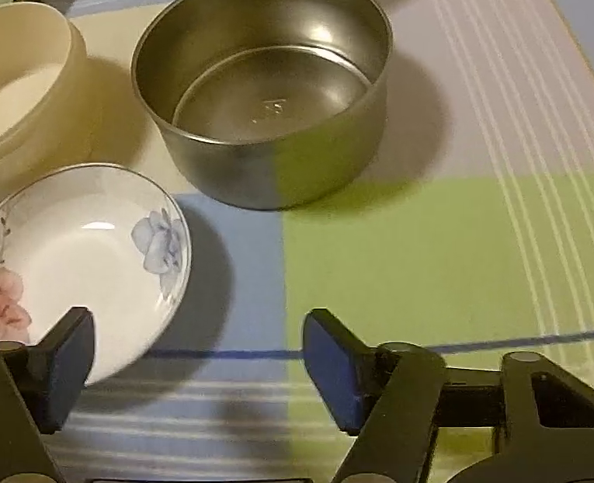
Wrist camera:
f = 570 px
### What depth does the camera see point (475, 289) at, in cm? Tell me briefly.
Estimated at 22.5 cm.

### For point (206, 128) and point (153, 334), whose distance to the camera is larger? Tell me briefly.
point (206, 128)

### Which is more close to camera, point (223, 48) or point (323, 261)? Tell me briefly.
Going with point (323, 261).

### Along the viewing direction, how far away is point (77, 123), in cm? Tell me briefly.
Close to 25.9 cm.

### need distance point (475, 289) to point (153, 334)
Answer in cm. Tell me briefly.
Straight line: 12.6 cm.

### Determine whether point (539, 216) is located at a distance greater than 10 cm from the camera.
yes

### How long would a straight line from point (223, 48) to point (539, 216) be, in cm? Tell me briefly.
About 17.8 cm apart.

